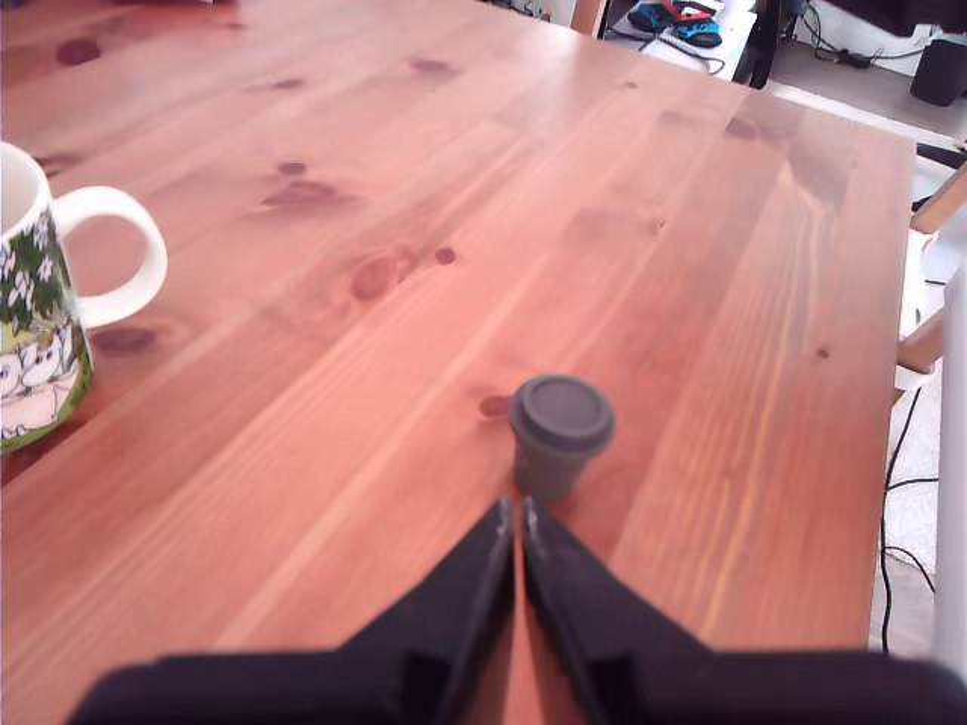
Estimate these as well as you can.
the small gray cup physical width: 3.2 centimeters
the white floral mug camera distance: 22.3 centimeters
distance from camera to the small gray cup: 21.9 centimeters
